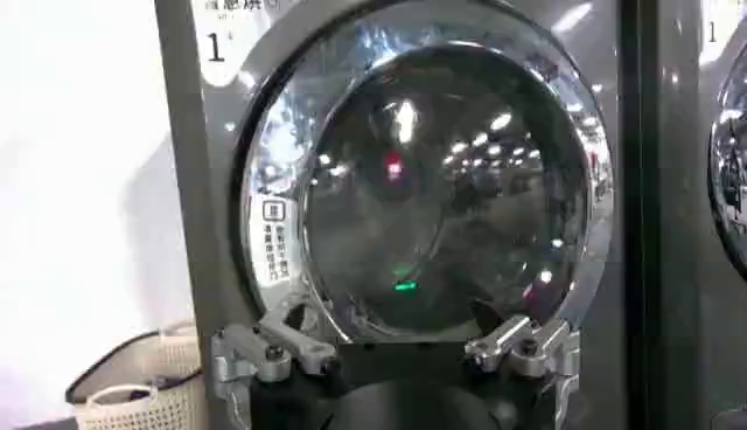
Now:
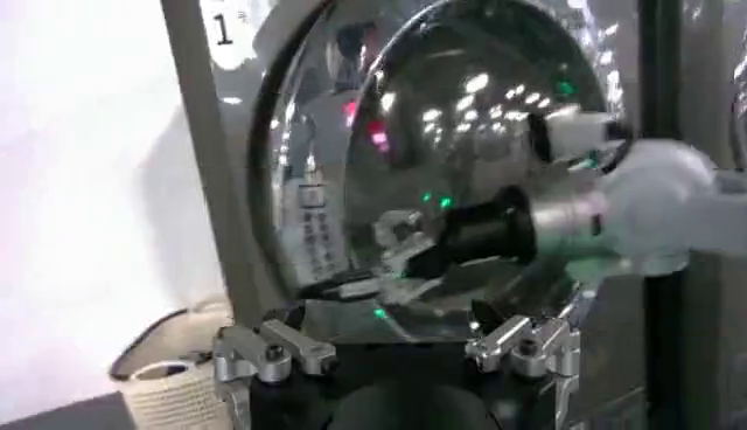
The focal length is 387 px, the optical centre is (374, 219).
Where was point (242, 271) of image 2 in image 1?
[211, 293]
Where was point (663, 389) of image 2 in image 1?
out of view
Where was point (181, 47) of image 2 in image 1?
[172, 63]
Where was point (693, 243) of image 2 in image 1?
moved
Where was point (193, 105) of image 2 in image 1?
[178, 120]
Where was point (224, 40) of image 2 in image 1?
[216, 57]
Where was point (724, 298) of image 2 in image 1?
[706, 354]
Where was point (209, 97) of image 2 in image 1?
[195, 113]
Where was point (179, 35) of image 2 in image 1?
[171, 51]
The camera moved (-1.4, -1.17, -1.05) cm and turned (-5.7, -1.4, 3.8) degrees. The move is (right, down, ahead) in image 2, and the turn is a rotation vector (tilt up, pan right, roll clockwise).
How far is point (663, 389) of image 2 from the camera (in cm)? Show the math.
Match in image 1: out of view, so can't triangulate
Depth ≈ 72.5 cm
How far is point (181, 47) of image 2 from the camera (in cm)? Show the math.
Match in image 1: (172, 63)
Lens distortion: small
Without the rotation = (172, 63) rotated by (5.7, 1.4, -3.8) degrees = (164, 33)
Parallax in x = 164 - 181 = -17 px
Pixels from centre = 164 - 374 = -210 px
Depth = (focal length * move right - pixels from centre * move ahead) / parallax = (387 * (-1.4) - (-210) * (-1.05)) / (-17) = (-541.8 - 220.5) / (-17) = -762.3 / (-17) = 44.8 cm
